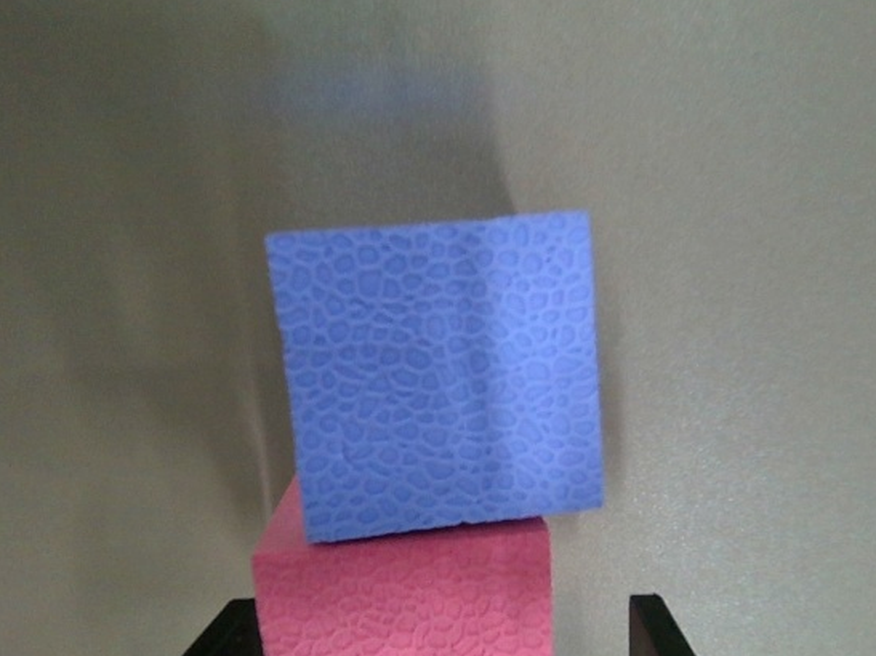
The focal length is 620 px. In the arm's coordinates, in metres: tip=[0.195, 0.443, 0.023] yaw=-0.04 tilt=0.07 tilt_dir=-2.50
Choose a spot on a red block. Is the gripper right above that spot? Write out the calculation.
Red block: pixel (405, 652)
Where the gripper would land: (448, 607)
Offset right in the picture ≈ -0.003 m
Offset up in the picture ≈ 0.012 m (measured parallel to the ground, though from here the point appears below the landing spot)
Picture right, in the arm's axes = (cos(yaw), sin(yaw)) = (cos(-0.04), sin(-0.04)) = (0.999, -0.040)
Picture up, in the arm's axes = (-sin(yaw), cos(yaw)) = (0.040, 0.999)
Move = offset right * picture right + offset up * picture up = -0.003 * (0.999, -0.040) + 0.012 * (0.040, 0.999) = (-0.003, 0.012) m
Target = tip + move = (0.195, 0.443) + (-0.003, 0.012) = (0.192, 0.455) m
Length of the move = sqrt((-0.003)^2 + 0.012^2) = 0.012 m
Lined up (within 0.02 m)? 0.012 < 0.02, so yes
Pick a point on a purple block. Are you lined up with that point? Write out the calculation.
Purple block: pixel (438, 380)
Where the gripper would land: (448, 607)
Offset right in the picture ≈ 0.004 m
Offset up in the picture ≈ 0.067 m
Picture right, in the arm's axes = (cos(yaw), sin(yaw)) = (cos(-0.04), sin(-0.04)) = (0.999, -0.040)
Picture up, in the arm's axes = (-sin(yaw), cos(yaw)) = (0.040, 0.999)
Move = offset right * picture right + offset up * picture up = 0.004 * (0.999, -0.040) + 0.067 * (0.040, 0.999) = (0.007, 0.067) m
Target = tip + move = (0.195, 0.443) + (0.007, 0.067) = (0.202, 0.510) m
Length of the move = sqrt(0.007^2 + 0.067^2) = 0.067 m
Lined up (within 0.02 m)? 0.067 >= 0.02, so no
